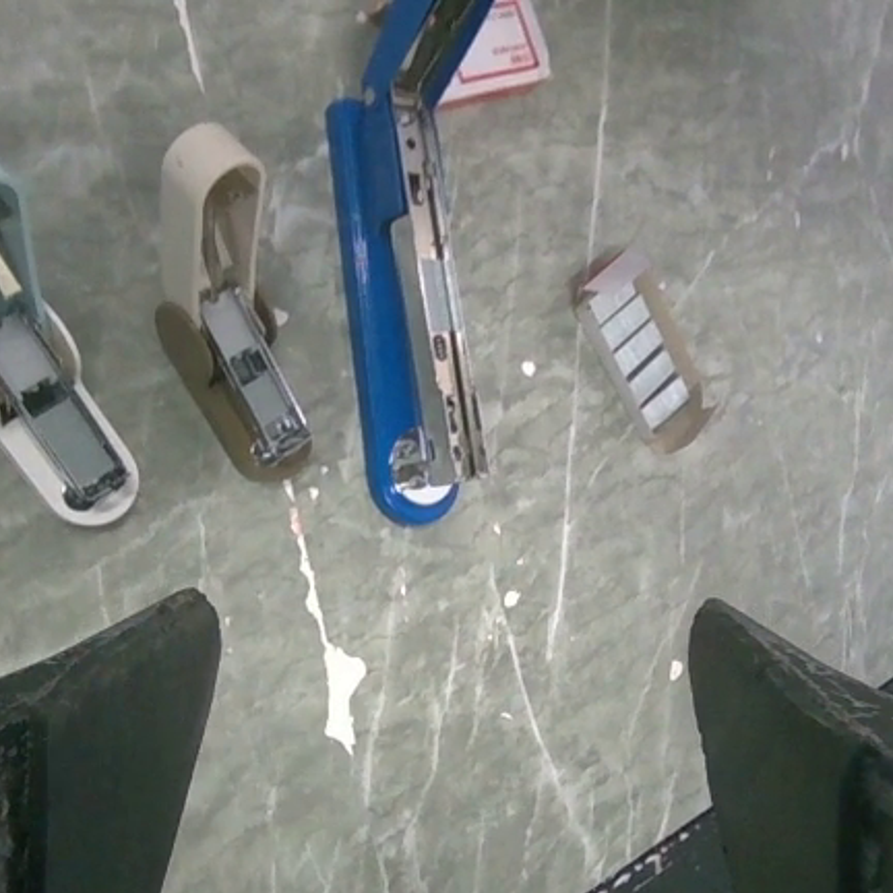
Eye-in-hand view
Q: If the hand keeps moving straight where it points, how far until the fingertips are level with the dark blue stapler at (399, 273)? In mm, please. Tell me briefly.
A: Approx. 176 mm.
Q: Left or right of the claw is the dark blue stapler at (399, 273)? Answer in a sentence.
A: I'd say left.
